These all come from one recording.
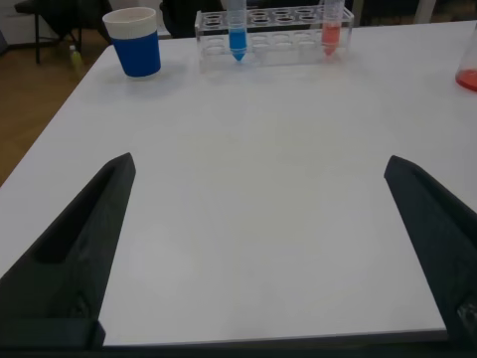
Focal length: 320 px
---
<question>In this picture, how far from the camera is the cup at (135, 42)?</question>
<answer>Roughly 0.46 m from the viewpoint.</answer>
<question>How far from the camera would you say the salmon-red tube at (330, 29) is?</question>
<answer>Maybe 0.48 m.</answer>
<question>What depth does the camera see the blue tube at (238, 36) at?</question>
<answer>The camera is 0.49 m from the blue tube at (238, 36).</answer>
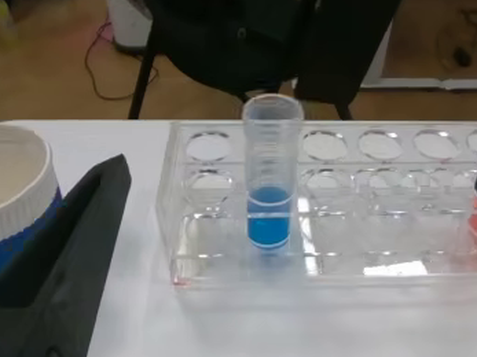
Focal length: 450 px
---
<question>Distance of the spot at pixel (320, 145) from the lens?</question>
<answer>Depth: 0.29 m.</answer>
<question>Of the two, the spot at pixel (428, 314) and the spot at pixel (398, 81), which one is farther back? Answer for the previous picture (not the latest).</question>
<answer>The spot at pixel (398, 81) is farther.</answer>
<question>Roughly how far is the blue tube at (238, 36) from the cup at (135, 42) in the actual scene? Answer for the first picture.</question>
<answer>It's about 0.15 m.</answer>
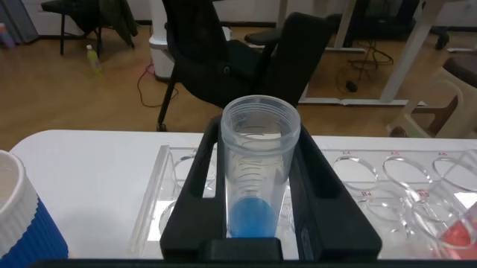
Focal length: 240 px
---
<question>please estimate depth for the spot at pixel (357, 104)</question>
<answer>The camera is 1.60 m from the spot at pixel (357, 104).</answer>
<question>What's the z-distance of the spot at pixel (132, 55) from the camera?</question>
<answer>That's 2.11 m.</answer>
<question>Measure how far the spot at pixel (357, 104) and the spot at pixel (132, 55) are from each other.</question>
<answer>I'd say 1.86 m.</answer>
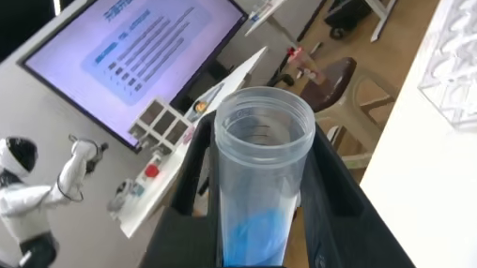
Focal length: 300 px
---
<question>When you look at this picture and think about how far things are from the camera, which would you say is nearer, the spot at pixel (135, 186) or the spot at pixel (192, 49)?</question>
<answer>The spot at pixel (135, 186), it seems.</answer>
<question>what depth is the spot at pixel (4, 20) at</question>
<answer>Close to 3.79 m.</answer>
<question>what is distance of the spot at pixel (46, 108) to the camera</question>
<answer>Roughly 2.60 m from the viewpoint.</answer>
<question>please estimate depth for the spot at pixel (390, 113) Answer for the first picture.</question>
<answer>Looks like 0.40 m.</answer>
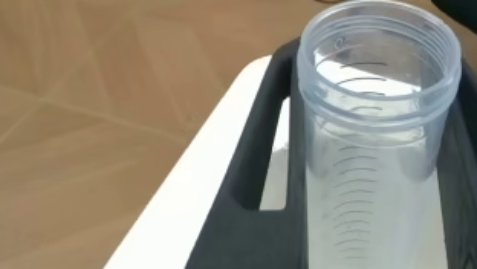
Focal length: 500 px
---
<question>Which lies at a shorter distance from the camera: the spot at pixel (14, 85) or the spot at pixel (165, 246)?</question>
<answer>The spot at pixel (165, 246) is nearer.</answer>
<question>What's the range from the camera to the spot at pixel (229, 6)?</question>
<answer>Depth: 1.53 m.</answer>
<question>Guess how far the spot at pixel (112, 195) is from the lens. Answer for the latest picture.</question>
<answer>1.10 m.</answer>
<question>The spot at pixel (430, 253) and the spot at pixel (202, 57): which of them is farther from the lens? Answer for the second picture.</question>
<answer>The spot at pixel (202, 57) sits farther back.</answer>
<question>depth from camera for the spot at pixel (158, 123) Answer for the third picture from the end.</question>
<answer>Roughly 1.31 m.</answer>
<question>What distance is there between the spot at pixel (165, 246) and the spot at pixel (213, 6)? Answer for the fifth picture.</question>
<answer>Straight line: 1.38 m.</answer>
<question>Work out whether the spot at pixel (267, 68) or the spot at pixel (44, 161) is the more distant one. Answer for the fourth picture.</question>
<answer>That would be the spot at pixel (267, 68).</answer>
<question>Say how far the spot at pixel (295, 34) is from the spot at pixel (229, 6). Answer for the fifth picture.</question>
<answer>They're about 0.24 m apart.</answer>
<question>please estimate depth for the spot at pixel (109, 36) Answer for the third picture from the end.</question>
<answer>It's roughly 2.45 m from the lens.</answer>
